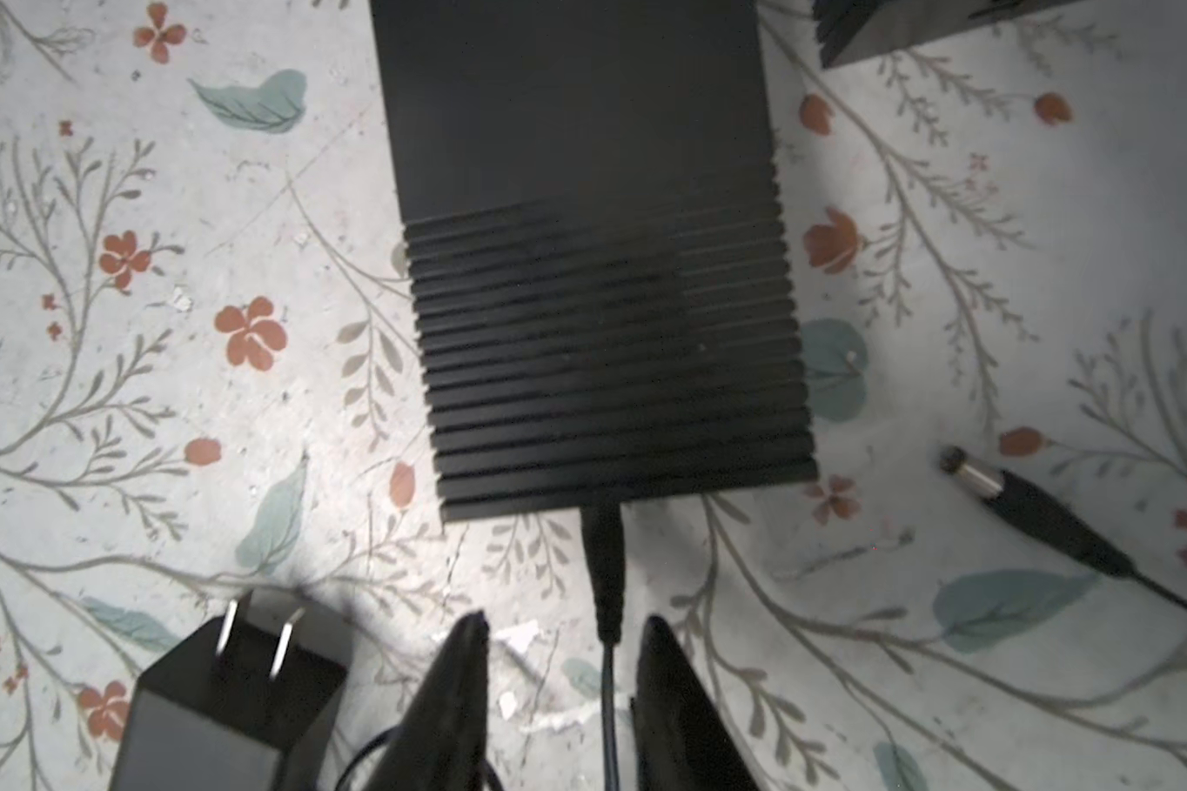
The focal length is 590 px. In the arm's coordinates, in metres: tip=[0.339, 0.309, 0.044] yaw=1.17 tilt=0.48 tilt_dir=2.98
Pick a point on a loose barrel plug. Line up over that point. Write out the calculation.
Loose barrel plug: pixel (1023, 502)
Spot straight below the gripper: (574, 559)
Offset right in the image ≈ 0.088 m
Offset up in the image ≈ 0.016 m
Image right, in the arm's axes = (cos(yaw), sin(yaw)) = (cos(1.17), sin(1.17)) = (0.390, 0.921)
Image up, in the arm's axes = (-sin(yaw), cos(yaw)) = (-0.921, 0.390)
Move = offset right × image right + offset up × image up = 0.088 × (0.390, 0.921) + 0.016 × (-0.921, 0.390) = (0.020, 0.087) m
Goal = tip + move = (0.339, 0.309) + (0.020, 0.087) = (0.359, 0.396) m
Length of the move = √(0.020² + 0.087²) = 0.089 m
Lined up before moving (within 0.02 m)? 0.089 ≥ 0.02, so no
